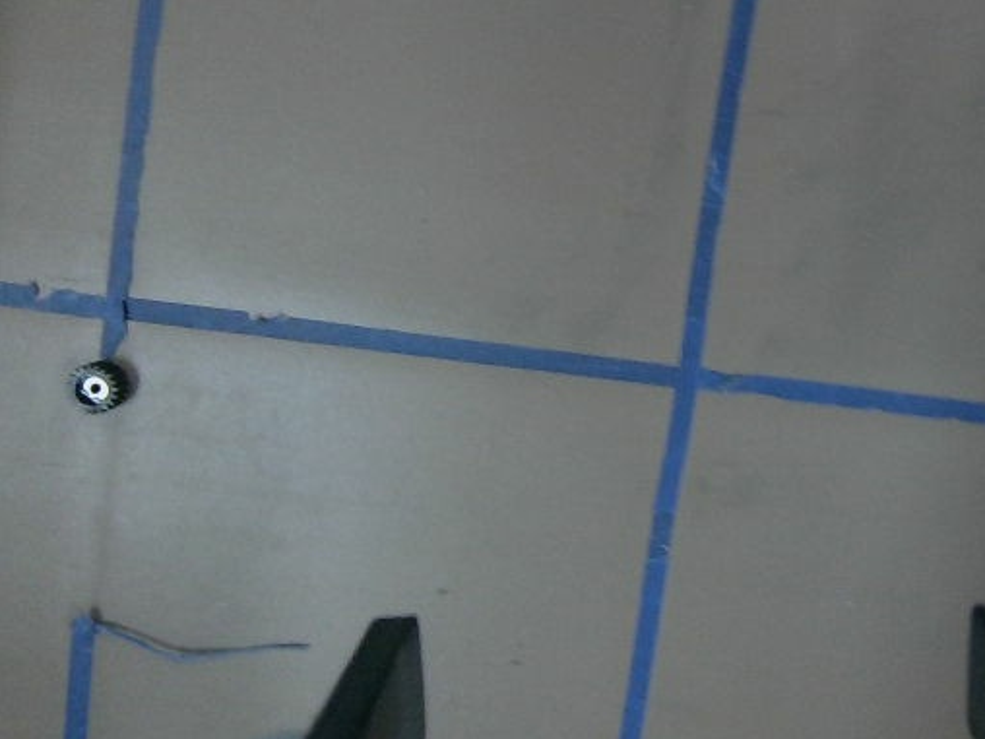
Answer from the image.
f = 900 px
What move in the gripper's own frame would carry the fingertips to the small black toothed bearing gear near (99, 385)? Give it in m.

0.234 m to the left / 0.001 m up / 0.222 m forward

